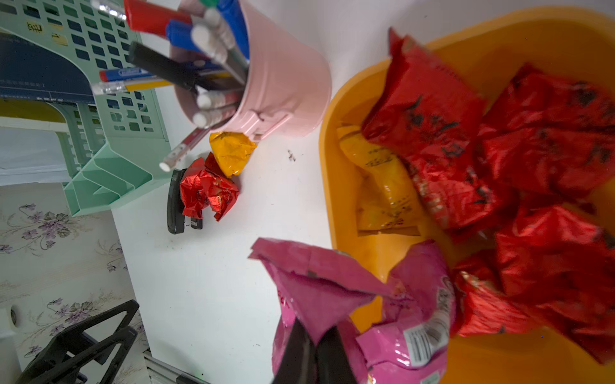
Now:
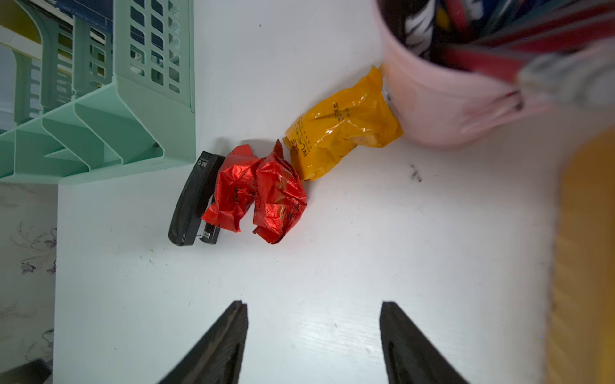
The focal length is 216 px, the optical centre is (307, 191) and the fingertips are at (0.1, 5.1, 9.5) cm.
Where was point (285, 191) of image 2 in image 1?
[220, 186]
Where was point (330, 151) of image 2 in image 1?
[234, 155]
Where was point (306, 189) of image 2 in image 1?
[237, 181]
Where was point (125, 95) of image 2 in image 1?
[116, 148]
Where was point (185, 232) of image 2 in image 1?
[175, 224]
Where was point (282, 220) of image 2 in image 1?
[221, 206]
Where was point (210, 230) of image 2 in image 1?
[195, 220]
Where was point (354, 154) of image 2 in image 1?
[257, 151]
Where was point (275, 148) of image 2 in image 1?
[207, 160]
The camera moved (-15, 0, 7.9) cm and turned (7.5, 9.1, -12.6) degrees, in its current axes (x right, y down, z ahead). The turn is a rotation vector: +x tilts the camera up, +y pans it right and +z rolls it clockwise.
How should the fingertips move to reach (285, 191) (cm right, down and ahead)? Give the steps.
In image 1: (220, 186)
Lens distortion: small
With the camera's turn undone = (220, 186) rotated by (-7.5, -9.1, 12.6) degrees = (178, 190)
Parallax in x = 178 − 285 = -107 px
Pixels from centre = 178 − 307 = -129 px
Depth = (focal length × move right − pixels from centre × move ahead) ÷ parallax = (216 × (-15) − (-129) × 7.9) ÷ (-107) = (-3240 − (-1019.1)) ÷ (-107) = -2220.9 ÷ (-107) = 20.8 cm
Right of the camera = (x − centre x) × depth ÷ focal length = (285 − 307) × 20.8 ÷ 216 = -2.1 cm
Down from the camera = (y − centre y) × depth ÷ focal length = (191 − 191) × 20.8 ÷ 216 = 0.0 cm
From the fingertips = (right, down, depth) − fingertips = (-2.1, 0.0, 20.8) − (0.1, 5.1, 9.5) = (-2.2, -5.1, 11.3) cm
Between the fingers? no
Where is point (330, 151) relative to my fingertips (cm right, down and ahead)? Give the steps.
In image 1: (234, 155)
Lens distortion: small
With the camera's turn undone = (234, 155) rotated by (-7.5, -9.1, 12.6) degrees = (203, 162)
Parallax in x = 203 − 330 = -127 px
Pixels from centre = 203 − 307 = -104 px
Depth = (focal length × move right − pixels from centre × move ahead) ÷ parallax = (216 × (-15) − (-104) × 7.9) ÷ (-127) = (-3240 − (-821.6)) ÷ (-127) = -2418.4 ÷ (-127) = 19.0 cm
Right of the camera ≈ 2.0 cm
Down from the camera ≈ -3.3 cm
From the fingertips = (right, down, depth) − fingertips = (2.0, -3.3, 19.0) − (0.1, 5.1, 9.5) = (1.9, -8.4, 9.5) cm
Between the fingers? no
